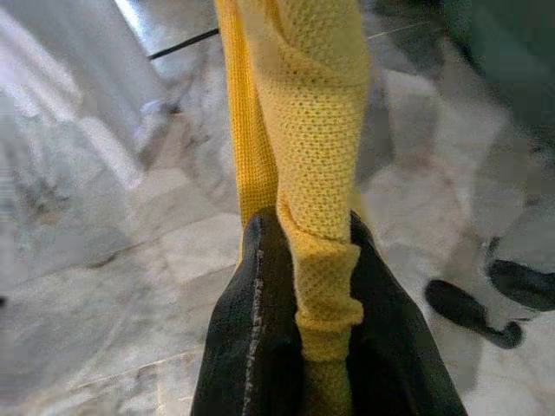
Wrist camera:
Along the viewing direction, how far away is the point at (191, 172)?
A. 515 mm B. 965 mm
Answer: B
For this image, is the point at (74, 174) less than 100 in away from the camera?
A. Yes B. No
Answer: A
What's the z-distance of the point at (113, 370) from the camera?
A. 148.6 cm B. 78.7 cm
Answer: B
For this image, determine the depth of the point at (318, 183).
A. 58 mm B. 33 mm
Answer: A
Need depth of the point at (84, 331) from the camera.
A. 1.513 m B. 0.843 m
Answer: B
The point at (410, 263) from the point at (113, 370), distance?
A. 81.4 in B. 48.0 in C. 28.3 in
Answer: C
